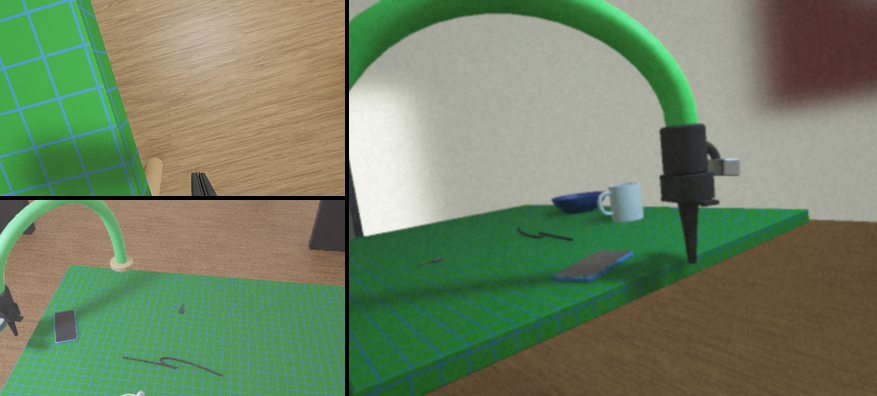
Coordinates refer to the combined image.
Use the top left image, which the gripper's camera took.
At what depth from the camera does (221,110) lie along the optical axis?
3.418ft

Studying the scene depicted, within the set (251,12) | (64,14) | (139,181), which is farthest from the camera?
(251,12)

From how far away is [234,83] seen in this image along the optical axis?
1.02 m

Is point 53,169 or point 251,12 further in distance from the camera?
point 251,12

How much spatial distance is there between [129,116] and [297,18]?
40.41 inches

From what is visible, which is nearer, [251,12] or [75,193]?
[75,193]

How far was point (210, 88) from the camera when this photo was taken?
1.02 m

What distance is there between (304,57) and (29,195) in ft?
3.98

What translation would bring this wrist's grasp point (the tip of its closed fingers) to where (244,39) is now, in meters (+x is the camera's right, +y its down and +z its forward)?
(0.363, -0.355, 0.869)

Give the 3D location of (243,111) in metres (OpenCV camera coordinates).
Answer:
(0.392, 0.076, 1.042)

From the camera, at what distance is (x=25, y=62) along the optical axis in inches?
4.53

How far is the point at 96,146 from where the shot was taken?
122 millimetres

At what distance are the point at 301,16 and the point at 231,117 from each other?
0.63 meters

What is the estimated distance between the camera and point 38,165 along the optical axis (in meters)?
0.12

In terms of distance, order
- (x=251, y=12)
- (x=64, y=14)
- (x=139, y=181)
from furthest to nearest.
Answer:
(x=251, y=12) → (x=139, y=181) → (x=64, y=14)

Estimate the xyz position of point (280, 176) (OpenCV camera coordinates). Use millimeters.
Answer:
(627, 454, 1095)

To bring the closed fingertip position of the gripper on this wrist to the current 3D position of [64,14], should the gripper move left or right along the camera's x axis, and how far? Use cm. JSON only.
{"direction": "left", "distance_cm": 8.0}

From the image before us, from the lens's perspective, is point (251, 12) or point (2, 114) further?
point (251, 12)

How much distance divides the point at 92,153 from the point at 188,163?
1.03 meters

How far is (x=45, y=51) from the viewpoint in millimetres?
114

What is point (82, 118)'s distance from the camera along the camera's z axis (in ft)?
0.39

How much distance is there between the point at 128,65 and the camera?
39.81 inches

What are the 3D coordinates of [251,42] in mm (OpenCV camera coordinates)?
(414, -290, 988)

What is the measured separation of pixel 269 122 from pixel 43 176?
3.681ft

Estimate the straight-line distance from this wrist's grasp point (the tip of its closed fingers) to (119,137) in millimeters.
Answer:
57

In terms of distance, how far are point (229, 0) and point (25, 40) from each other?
103.7 centimetres
